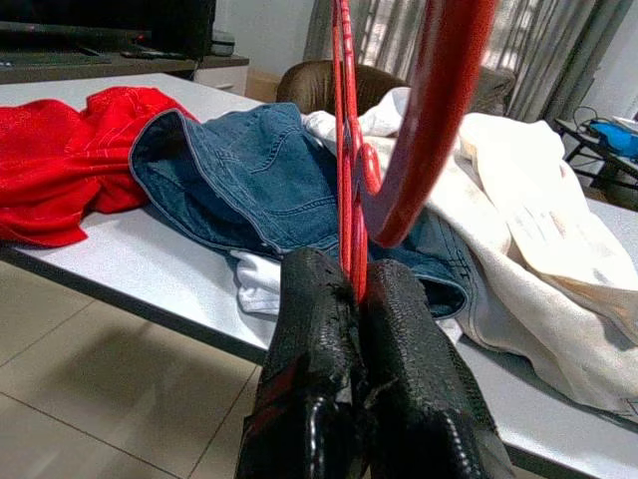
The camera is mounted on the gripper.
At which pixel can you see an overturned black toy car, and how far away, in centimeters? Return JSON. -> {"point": null, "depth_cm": null}
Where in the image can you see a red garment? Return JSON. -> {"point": [60, 160]}
